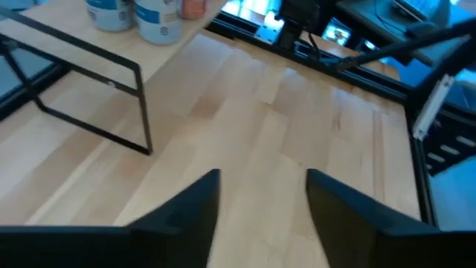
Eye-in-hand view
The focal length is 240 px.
Q: If an object at the centre and the black frame rail at (136, 92) were listed from left to right, would the black frame rail at (136, 92) be listed after or before the centre object?
A: before
Q: Would the black frame rail at (136, 92) be cut away before the middle if you cropped the photo bit by bit from its left side?
A: yes
